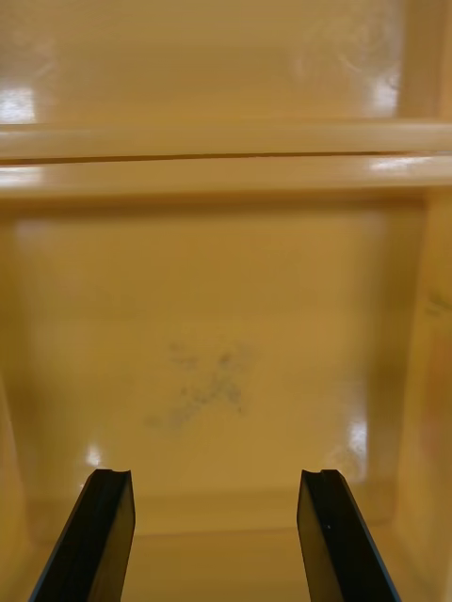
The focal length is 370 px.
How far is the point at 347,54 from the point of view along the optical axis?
0.223 metres

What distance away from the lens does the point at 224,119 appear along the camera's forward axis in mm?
229

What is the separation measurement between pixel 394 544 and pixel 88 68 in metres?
0.402

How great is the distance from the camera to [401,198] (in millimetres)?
245

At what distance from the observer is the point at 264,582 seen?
26.9 cm

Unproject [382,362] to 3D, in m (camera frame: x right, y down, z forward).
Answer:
(0.122, 0.046, 0.274)

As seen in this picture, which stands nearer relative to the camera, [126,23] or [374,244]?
[126,23]

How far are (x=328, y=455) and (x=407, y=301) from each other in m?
0.134

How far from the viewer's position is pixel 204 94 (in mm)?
225

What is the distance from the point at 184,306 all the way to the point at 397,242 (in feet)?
0.501

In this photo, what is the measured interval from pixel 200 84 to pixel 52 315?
0.583 ft

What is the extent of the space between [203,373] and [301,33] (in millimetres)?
227

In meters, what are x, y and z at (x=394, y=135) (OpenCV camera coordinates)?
(0.083, -0.078, 0.174)

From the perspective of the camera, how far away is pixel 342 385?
0.277 m

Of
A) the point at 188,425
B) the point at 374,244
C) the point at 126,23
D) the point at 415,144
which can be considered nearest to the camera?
the point at 415,144

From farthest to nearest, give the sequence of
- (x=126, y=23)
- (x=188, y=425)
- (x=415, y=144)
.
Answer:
(x=188, y=425)
(x=126, y=23)
(x=415, y=144)

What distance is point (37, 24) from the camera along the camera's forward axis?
212 millimetres

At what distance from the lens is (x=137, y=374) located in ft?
0.878

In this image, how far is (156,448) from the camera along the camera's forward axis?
11.12 inches

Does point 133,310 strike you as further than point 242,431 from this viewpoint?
No

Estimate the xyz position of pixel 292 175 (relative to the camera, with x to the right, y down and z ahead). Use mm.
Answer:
(36, -60, 178)

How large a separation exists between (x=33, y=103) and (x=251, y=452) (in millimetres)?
282

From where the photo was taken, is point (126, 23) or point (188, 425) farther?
point (188, 425)
